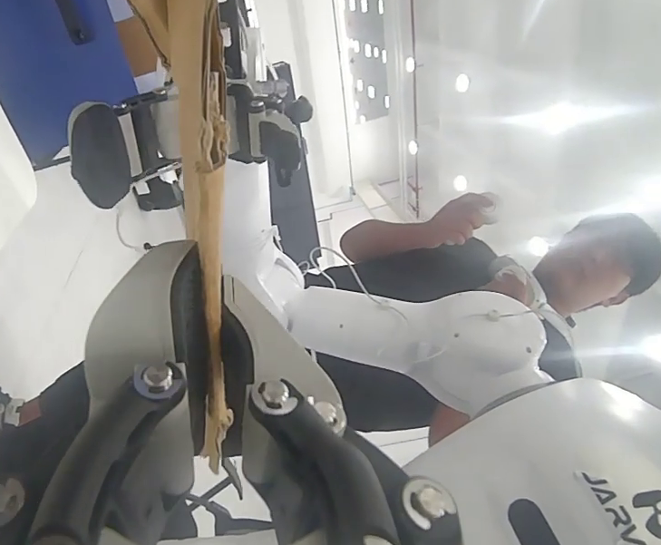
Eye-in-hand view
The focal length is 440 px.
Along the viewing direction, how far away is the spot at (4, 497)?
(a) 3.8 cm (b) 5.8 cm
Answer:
(b) 5.8 cm
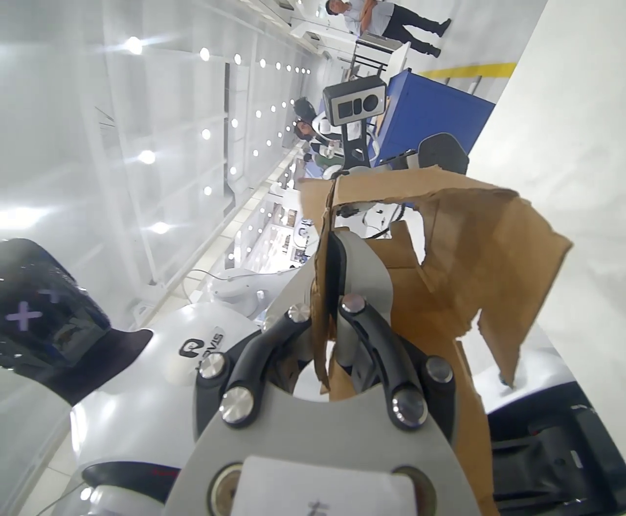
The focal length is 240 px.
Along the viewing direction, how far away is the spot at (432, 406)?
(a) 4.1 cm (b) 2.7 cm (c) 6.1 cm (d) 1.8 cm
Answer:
(c) 6.1 cm
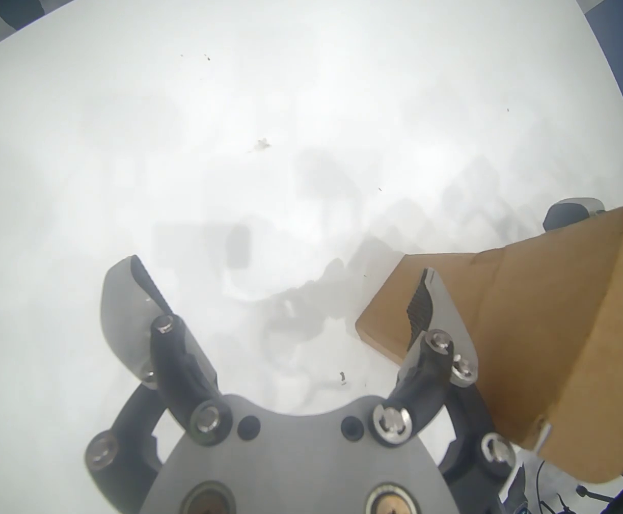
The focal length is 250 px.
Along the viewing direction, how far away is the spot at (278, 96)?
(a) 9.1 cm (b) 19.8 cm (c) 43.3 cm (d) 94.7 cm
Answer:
(b) 19.8 cm
